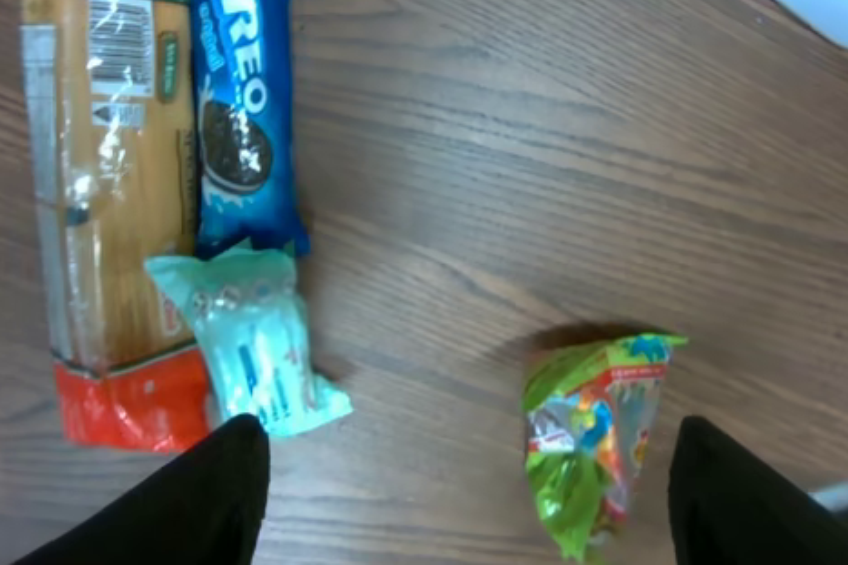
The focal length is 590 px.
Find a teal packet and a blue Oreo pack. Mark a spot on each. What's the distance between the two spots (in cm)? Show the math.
Teal packet: pixel (231, 291), depth ≈ 29.8 cm
Blue Oreo pack: pixel (244, 80), depth ≈ 28.8 cm
Gap in the image plane ≈ 10.4 cm
Depth gap = 29.8 − 28.8 = 1.0 cm
Straight-line distance = √(gap in the image plane² + depth gap²) = √(10.4² + 1.0²) = 10.4 cm
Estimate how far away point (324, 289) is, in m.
0.35
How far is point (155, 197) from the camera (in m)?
0.29
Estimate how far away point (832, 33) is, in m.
0.36
